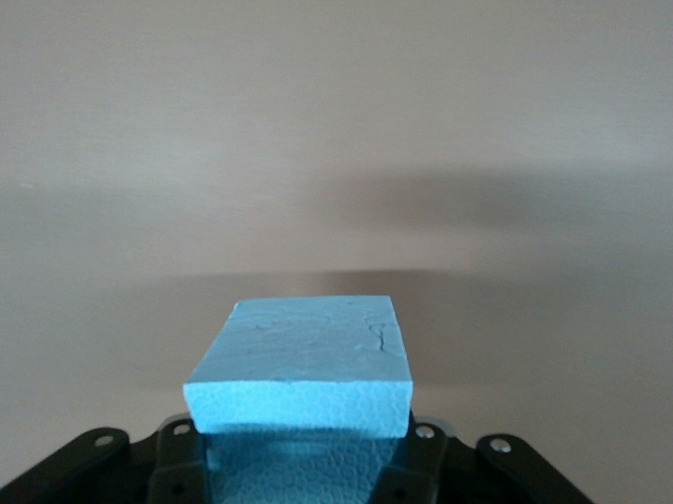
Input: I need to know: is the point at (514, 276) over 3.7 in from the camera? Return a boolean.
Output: True
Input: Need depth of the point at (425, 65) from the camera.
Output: About 8.1 in.
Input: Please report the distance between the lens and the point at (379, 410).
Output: About 4.5 in.
